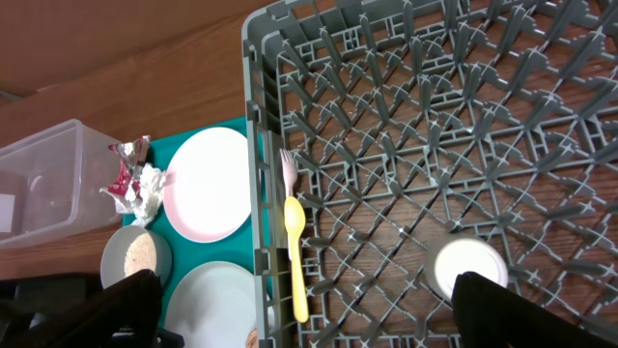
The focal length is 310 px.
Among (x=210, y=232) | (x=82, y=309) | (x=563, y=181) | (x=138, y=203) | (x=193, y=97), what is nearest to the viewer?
(x=82, y=309)

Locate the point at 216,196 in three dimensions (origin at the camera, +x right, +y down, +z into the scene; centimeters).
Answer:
(-14.4, 3.9, 50.7)

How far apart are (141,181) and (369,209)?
1.231ft

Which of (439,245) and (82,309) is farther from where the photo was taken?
(439,245)

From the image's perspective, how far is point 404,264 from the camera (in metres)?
0.382

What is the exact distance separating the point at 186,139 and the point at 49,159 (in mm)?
325

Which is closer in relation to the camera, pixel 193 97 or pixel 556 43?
pixel 556 43

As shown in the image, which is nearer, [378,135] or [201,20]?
[378,135]

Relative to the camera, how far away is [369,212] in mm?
411

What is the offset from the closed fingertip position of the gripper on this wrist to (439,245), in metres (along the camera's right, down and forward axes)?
(0.129, 0.035, 0.206)

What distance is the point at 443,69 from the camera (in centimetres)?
41.2

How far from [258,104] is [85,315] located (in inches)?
14.94

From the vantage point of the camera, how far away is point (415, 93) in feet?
1.399

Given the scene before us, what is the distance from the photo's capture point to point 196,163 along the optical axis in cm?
53.4

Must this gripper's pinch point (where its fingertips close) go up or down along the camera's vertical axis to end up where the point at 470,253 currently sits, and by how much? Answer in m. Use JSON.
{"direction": "down", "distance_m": 0.035}

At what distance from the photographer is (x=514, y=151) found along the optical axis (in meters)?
0.358

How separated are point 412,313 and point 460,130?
22.8 cm

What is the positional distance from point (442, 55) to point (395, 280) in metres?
0.299

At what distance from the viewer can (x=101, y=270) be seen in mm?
503

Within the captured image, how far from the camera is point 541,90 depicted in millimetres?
360

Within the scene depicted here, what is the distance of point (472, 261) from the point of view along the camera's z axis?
0.871 ft

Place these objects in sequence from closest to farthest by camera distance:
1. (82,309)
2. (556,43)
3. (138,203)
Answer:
(82,309), (556,43), (138,203)

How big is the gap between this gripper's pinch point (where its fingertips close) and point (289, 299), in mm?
325

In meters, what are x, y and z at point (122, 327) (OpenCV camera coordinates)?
(-0.045, 0.038, 0.076)

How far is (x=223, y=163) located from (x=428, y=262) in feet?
1.130

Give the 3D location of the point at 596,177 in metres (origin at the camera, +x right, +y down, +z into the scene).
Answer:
(0.310, 0.005, 0.332)

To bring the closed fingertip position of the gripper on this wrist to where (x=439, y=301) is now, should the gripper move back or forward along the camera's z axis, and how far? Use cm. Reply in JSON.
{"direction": "forward", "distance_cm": 24.8}
